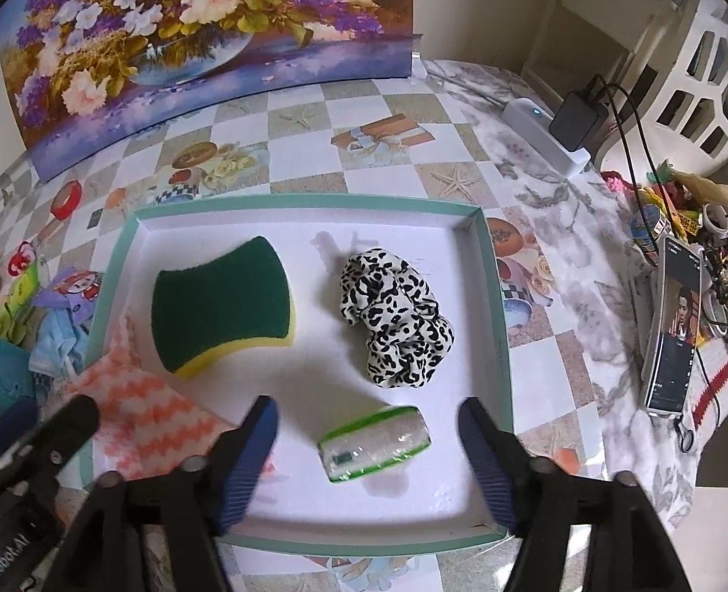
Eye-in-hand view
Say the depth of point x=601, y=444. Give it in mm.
about 181 millimetres
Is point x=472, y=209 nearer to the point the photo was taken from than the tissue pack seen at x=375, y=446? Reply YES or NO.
NO
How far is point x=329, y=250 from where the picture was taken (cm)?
about 23.4 centimetres
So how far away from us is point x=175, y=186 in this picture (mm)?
about 263 millimetres
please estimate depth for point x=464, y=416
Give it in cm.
about 10.3 centimetres
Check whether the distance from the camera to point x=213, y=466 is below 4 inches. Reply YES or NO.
YES
